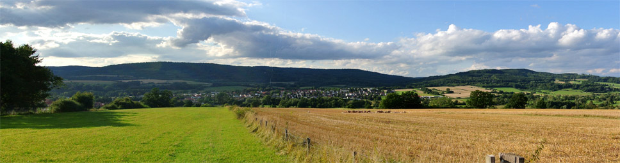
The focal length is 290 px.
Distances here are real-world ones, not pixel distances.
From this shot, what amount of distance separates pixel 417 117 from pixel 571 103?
67.6 meters

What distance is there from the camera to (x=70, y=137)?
17.4 m

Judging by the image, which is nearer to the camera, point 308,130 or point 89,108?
point 308,130

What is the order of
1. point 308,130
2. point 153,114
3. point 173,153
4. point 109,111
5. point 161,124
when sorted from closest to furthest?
point 173,153 → point 308,130 → point 161,124 → point 153,114 → point 109,111

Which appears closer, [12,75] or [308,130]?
[308,130]

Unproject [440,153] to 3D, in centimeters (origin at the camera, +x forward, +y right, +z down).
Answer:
(1115, 503, 279)

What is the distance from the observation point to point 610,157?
10.2m

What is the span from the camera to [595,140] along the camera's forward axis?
14.2 m

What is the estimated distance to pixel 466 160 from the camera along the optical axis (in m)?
9.80

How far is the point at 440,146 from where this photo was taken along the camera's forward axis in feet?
41.5

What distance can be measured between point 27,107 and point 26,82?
206 inches

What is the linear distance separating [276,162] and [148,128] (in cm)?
1725

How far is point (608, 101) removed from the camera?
244ft

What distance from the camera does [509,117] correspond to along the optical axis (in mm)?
33250

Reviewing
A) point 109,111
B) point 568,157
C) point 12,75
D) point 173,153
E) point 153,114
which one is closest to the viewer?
point 568,157

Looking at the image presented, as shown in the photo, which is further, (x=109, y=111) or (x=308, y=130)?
(x=109, y=111)

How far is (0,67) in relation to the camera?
107ft

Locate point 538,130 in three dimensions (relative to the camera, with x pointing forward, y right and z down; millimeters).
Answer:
(19219, 15228, 3280)

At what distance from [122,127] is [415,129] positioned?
77.7ft

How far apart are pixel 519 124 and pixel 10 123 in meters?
46.0

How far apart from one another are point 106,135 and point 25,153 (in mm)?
6359

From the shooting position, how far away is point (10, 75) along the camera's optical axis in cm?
3312

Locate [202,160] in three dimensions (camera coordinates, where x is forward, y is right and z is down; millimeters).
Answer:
(11672, -4333, 3182)
